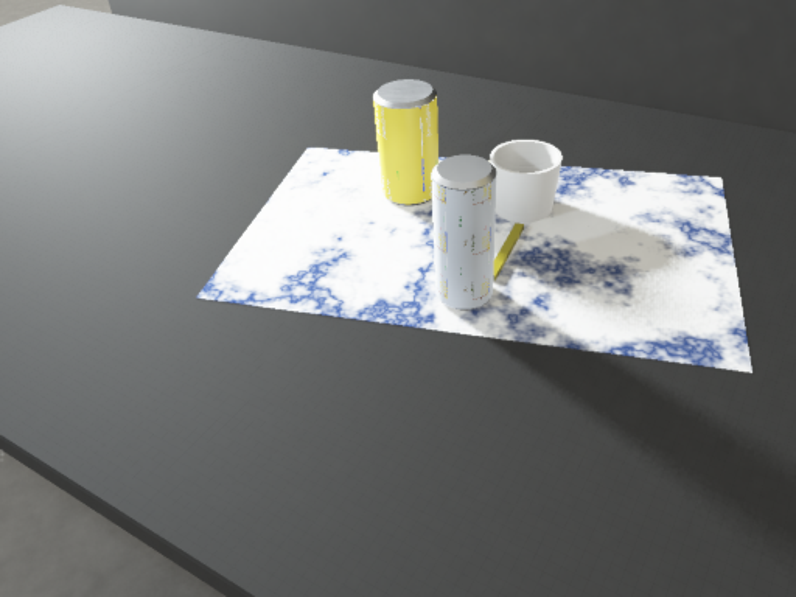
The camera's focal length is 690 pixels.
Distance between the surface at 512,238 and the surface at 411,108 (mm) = 166
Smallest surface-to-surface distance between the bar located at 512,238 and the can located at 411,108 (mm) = 104
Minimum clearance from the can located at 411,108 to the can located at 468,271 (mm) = 134
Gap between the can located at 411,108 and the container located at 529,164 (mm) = 60
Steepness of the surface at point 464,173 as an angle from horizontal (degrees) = 0
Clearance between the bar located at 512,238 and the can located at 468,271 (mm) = 5
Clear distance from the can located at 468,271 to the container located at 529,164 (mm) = 100
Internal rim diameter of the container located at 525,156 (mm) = 67
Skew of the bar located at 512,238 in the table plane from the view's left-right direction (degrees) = 65
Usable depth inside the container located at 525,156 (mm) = 59
